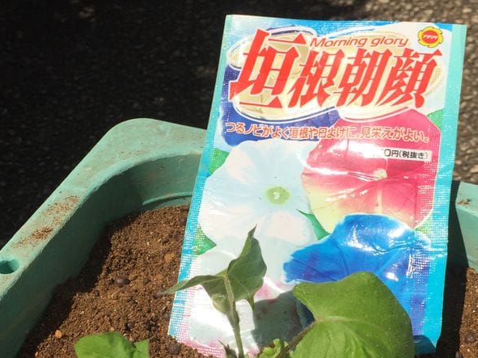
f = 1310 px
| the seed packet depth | 59.2 cm. |
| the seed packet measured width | 11.8 cm. |
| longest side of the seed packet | 16.9 cm. |
